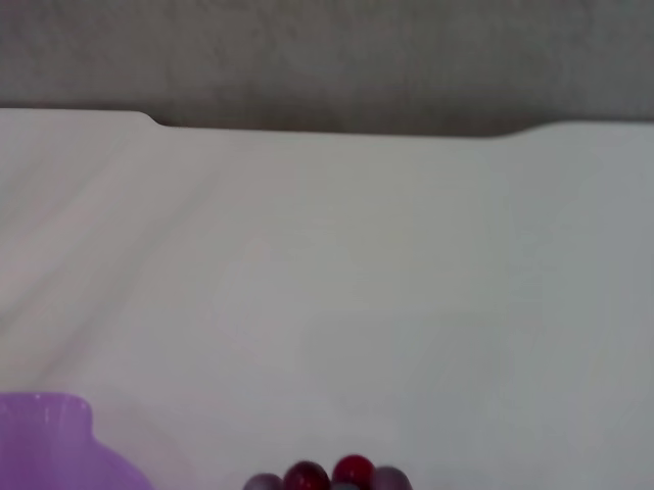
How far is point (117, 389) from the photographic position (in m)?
0.356

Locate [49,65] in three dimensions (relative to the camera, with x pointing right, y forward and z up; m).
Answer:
(-0.282, 0.621, 0.180)

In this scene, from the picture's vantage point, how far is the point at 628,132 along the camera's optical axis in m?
0.423

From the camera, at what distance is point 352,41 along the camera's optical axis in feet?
1.544

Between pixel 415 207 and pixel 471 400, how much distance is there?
6.03 inches

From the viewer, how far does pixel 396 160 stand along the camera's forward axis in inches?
18.05

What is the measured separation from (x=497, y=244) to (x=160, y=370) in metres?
0.211

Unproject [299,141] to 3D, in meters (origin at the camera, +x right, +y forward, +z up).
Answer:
(-0.028, 0.510, 0.087)

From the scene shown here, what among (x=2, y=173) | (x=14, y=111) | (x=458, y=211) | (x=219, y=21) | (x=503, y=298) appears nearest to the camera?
(x=503, y=298)

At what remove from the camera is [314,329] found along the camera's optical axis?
355 mm

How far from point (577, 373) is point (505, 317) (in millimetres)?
47

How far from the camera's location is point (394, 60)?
18.42 inches

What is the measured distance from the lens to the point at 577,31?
1.342ft

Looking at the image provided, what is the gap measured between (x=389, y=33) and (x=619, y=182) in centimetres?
19.1

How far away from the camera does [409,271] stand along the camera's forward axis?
0.373m

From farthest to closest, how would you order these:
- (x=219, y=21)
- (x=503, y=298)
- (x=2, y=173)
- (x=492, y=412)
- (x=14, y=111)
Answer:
(x=14, y=111) → (x=2, y=173) → (x=219, y=21) → (x=503, y=298) → (x=492, y=412)

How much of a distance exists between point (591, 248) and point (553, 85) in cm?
14.3

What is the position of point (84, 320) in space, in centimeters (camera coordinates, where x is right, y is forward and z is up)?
(-16.3, 40.7, -4.8)

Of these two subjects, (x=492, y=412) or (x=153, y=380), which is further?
(x=153, y=380)

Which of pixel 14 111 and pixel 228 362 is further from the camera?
pixel 14 111

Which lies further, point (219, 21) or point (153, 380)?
point (219, 21)

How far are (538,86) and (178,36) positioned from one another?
29.8 cm

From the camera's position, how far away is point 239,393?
334 millimetres
